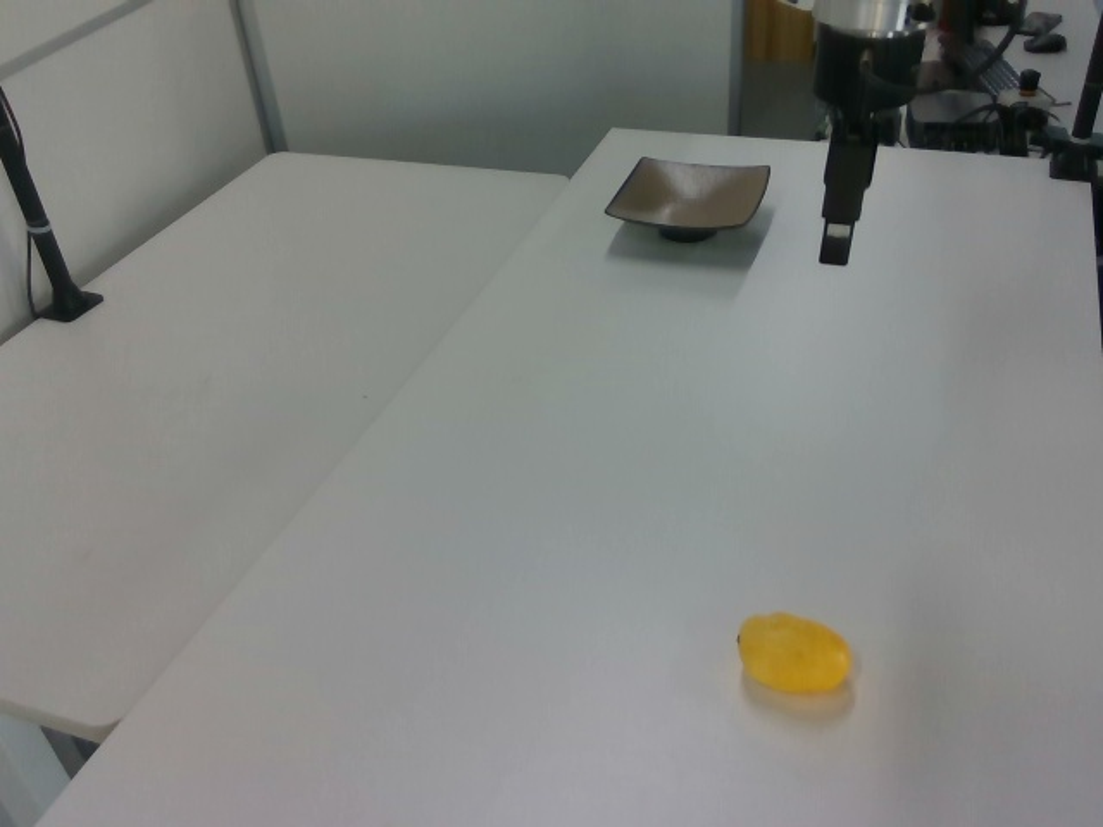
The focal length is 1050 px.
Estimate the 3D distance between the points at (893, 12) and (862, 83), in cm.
5.1
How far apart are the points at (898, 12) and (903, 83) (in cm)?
5.4
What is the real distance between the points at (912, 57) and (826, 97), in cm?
6.3
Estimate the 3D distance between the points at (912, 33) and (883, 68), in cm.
3.3
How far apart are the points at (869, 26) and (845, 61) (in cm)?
3.0
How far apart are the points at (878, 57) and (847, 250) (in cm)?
14.0
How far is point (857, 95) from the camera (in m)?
0.746
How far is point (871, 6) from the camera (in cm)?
70.7
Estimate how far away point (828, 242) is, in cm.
78.9
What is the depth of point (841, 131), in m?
0.762
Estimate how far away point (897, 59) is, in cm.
73.0
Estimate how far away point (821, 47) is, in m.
0.757
